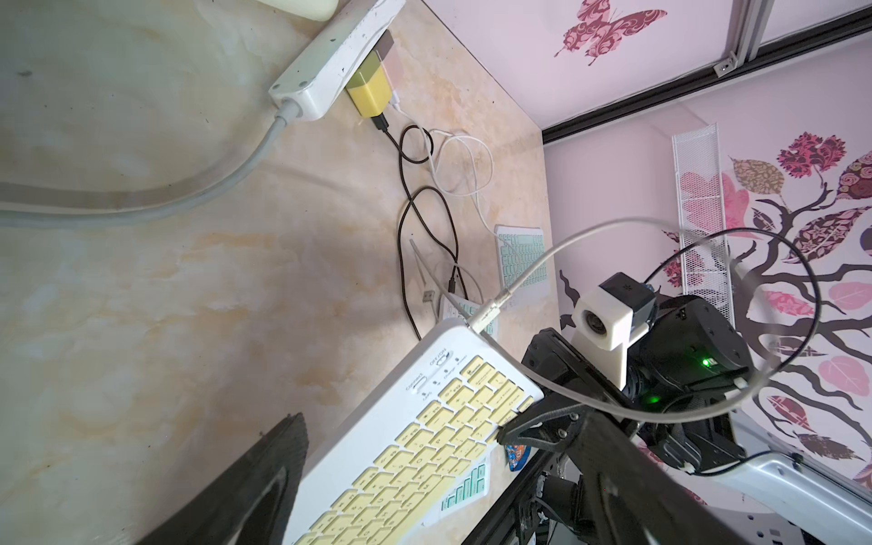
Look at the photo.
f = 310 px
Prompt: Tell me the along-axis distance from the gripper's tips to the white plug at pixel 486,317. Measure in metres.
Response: 0.062

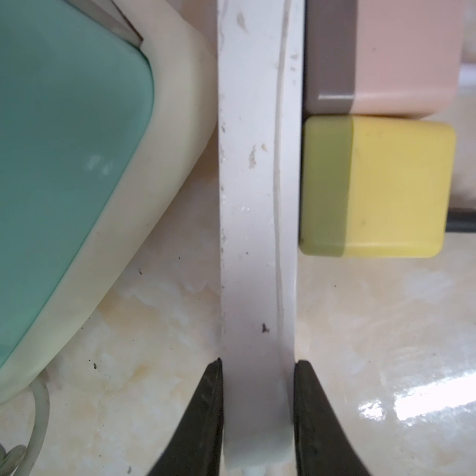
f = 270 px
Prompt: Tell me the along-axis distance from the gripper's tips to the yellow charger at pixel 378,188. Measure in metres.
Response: 0.014

